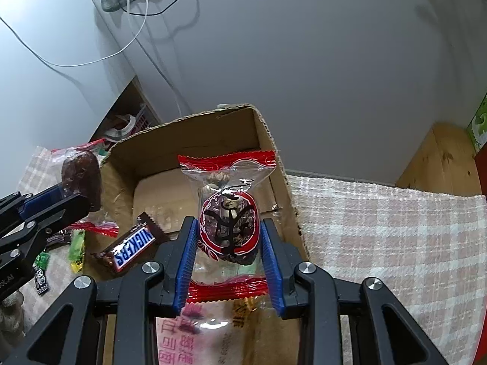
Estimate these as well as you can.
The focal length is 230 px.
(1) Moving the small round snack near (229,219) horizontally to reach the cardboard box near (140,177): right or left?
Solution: Left.
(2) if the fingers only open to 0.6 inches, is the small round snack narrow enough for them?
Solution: Nope.
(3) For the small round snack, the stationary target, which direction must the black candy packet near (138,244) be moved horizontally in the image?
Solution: Right.
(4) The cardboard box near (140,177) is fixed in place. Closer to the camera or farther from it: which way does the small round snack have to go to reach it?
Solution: Farther.
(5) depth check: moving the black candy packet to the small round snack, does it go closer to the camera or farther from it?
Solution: Closer.
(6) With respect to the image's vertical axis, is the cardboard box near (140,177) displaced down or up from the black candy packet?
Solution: Up.
